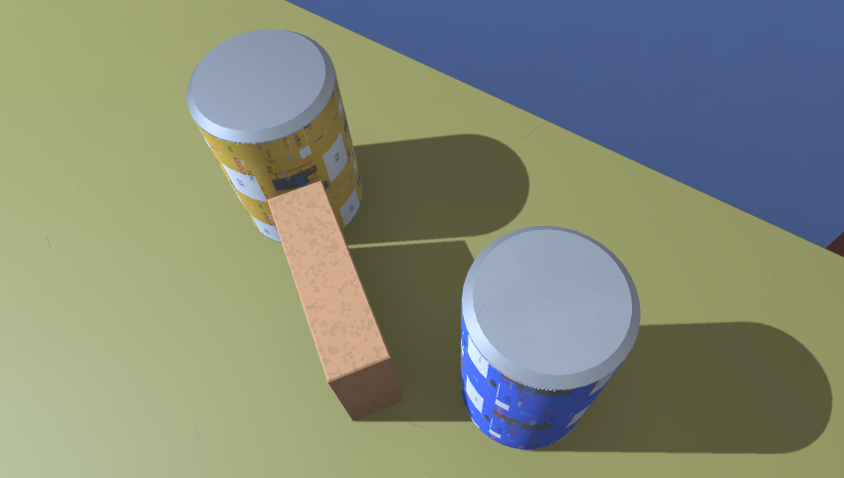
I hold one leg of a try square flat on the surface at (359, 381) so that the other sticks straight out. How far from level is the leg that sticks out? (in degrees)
Around 0 degrees.
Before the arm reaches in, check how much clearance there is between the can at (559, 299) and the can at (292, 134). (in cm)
Around 10.9 centimetres.
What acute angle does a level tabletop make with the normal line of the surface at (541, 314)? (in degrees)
Around 90 degrees.
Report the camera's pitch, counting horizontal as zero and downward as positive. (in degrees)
Around 61 degrees.
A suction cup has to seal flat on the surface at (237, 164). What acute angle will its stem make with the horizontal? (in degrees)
Around 0 degrees.
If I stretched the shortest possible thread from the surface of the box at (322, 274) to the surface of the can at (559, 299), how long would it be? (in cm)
Around 3.1 centimetres.
